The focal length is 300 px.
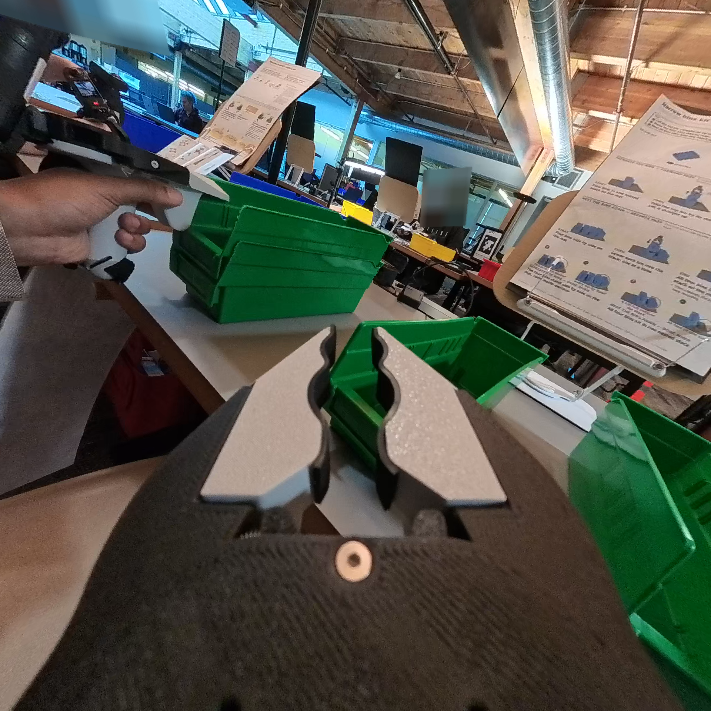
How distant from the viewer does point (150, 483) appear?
0.066 metres

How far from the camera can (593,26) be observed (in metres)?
3.191

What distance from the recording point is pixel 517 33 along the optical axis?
3.155m

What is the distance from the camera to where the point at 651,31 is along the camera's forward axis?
2.956 m

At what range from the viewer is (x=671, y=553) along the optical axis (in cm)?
15.2

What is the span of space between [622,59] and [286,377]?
16.838 feet

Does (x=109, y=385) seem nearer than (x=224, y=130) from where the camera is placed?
Yes

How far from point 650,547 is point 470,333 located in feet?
1.001

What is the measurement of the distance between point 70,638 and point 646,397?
6253 mm

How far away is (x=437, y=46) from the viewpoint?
4129 millimetres

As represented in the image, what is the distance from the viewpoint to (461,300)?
8.802 ft

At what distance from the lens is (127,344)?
32.46 inches

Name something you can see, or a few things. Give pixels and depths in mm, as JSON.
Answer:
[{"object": "loose bin", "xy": [481, 354], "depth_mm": 435}]

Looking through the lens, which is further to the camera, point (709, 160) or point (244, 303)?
point (709, 160)

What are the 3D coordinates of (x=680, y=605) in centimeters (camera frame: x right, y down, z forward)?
(25.6, 19.7, 23.5)

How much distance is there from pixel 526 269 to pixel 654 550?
1.496ft

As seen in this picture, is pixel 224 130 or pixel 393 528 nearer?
pixel 393 528

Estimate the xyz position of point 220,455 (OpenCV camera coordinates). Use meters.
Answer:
(-0.033, 0.024, 0.072)
